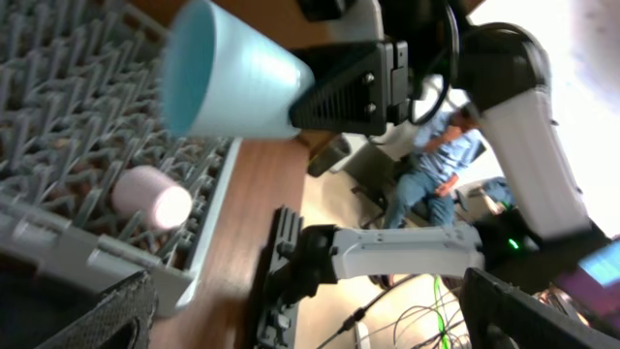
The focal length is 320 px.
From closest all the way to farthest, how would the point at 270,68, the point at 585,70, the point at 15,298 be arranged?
the point at 270,68 → the point at 15,298 → the point at 585,70

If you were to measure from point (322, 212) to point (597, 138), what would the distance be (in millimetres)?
2063

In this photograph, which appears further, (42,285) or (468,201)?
(468,201)

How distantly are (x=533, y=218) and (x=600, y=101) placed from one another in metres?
2.571

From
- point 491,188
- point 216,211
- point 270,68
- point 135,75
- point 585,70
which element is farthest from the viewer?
point 491,188

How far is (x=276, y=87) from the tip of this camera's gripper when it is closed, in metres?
0.131

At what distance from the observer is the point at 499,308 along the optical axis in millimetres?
77

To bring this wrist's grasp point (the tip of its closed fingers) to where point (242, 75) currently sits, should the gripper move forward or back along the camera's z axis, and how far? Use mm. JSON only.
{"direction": "forward", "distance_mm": 76}

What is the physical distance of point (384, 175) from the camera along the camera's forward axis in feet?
9.617

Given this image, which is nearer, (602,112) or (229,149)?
(229,149)

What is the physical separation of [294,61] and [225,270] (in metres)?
0.409

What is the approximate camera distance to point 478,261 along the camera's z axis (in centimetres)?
40.0

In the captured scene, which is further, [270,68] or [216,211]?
[216,211]

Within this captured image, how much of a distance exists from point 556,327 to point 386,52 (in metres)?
0.193

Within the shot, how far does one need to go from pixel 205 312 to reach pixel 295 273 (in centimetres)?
14.2

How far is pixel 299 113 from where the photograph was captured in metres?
0.206

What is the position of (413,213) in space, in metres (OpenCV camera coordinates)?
(0.816, 0.305, 2.503)

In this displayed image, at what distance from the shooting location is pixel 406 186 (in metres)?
2.465

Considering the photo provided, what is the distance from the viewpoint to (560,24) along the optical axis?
2.043 m

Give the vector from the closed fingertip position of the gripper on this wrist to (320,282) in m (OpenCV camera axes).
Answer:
(0.015, 0.127, 0.378)

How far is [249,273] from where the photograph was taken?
548 mm

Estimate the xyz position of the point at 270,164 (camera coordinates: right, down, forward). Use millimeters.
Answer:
(-100, -28, 788)

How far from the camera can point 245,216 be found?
2.051ft

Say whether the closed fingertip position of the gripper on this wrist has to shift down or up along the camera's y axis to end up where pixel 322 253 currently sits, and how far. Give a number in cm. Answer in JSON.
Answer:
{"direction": "down", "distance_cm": 8.0}

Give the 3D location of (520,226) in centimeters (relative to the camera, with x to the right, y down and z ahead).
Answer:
(26.2, 6.3, 38.9)

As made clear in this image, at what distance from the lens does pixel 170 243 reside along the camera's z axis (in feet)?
1.534

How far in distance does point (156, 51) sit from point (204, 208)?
367 mm
